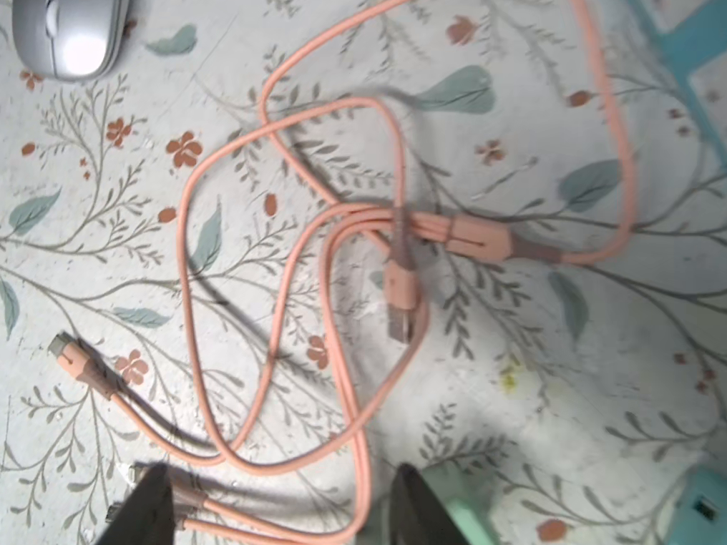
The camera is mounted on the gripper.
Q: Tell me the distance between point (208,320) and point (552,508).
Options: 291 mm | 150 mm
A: 150 mm
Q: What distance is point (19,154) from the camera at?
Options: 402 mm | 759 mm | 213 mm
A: 213 mm
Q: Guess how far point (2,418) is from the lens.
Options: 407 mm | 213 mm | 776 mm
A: 213 mm
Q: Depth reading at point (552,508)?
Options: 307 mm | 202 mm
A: 202 mm
